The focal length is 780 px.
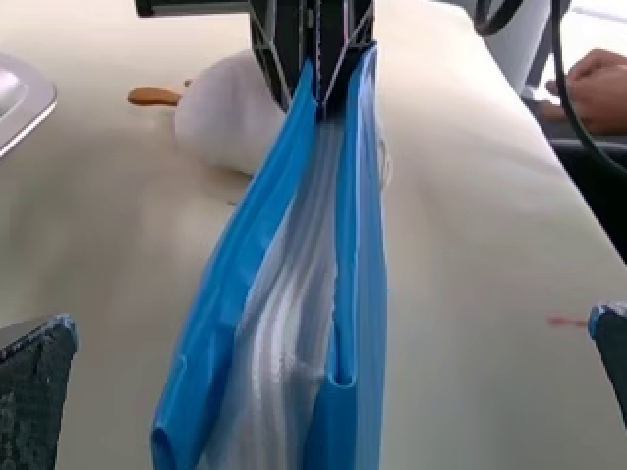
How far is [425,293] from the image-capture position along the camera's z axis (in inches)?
11.20

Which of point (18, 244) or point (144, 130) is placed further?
point (144, 130)

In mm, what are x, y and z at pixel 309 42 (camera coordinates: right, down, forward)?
(-1, -53, 214)

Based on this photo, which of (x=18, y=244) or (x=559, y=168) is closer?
(x=18, y=244)

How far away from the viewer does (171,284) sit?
251mm

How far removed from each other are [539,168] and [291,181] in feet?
0.912

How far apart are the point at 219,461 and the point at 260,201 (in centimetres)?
5.8

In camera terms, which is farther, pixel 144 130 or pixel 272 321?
pixel 144 130

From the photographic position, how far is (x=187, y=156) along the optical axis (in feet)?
1.084

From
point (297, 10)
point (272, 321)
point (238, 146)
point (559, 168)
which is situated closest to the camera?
point (272, 321)

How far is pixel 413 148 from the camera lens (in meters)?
0.404

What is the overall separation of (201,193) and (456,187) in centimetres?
12.9

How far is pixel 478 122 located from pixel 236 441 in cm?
38.1

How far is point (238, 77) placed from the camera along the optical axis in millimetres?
295

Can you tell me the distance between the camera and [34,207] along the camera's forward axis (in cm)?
27.4

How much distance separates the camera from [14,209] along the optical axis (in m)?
0.269

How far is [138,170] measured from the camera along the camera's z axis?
0.312m

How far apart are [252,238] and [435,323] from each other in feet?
0.476

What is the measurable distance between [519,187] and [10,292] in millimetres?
249

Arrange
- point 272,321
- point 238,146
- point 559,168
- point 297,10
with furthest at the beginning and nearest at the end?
point 559,168, point 238,146, point 297,10, point 272,321

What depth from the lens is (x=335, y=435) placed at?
106 mm

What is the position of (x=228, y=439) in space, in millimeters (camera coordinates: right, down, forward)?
(-11, 28, 103)

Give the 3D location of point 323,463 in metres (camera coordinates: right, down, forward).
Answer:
(0.001, 0.031, 0.104)
